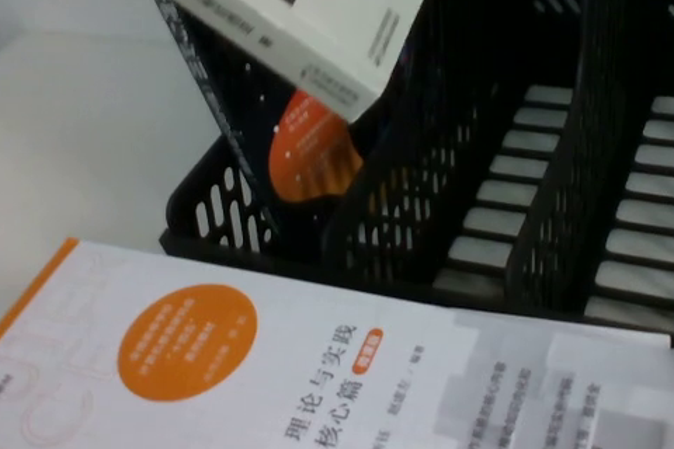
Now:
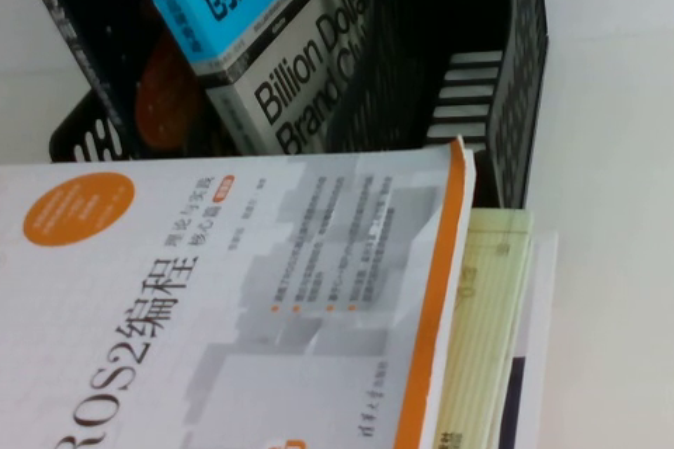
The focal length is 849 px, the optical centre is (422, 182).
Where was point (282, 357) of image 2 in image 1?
out of view
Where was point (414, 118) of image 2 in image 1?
[602, 191]
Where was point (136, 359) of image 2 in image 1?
out of view
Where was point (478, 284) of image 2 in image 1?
out of view
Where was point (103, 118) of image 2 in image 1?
[233, 166]
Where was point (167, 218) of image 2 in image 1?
[293, 387]
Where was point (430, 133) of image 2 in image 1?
[620, 213]
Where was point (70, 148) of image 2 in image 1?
[192, 208]
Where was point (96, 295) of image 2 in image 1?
out of view
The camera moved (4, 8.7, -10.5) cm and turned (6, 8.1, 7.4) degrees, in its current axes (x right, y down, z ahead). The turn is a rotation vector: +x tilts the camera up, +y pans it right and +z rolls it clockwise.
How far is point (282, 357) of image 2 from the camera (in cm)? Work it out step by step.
Same point in image 1: out of view, so can't triangulate
Depth by eye ≈ 29.8 cm
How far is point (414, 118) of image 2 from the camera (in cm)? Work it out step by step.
Same point in image 1: (602, 191)
Lens distortion: small
Without the rotation = (602, 191) rotated by (-6, -8.1, -7.4) degrees = (486, 264)
Shift in y = 264 - 118 = 146 px
Pixels from centre = 264 - 182 = 82 px
Depth = (focal length · move down - pixels from centre · move ahead) / shift = (849 · 8.7 - 82 · (-10.5)) / 146 = (7386.3 - (-861)) / 146 = 8247.3 / 146 = 56.5 cm
